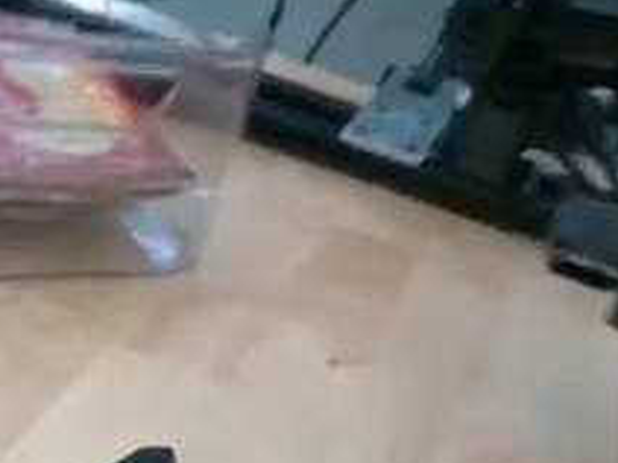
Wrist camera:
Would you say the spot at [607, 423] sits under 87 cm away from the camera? yes
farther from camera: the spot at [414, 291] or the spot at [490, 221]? the spot at [490, 221]
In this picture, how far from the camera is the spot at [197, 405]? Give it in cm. 34.0 cm
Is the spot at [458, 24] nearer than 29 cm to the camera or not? no
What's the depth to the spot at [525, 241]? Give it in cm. 53.8 cm
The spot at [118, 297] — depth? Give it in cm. 39.0 cm
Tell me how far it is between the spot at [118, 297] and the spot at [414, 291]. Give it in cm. 14.5 cm
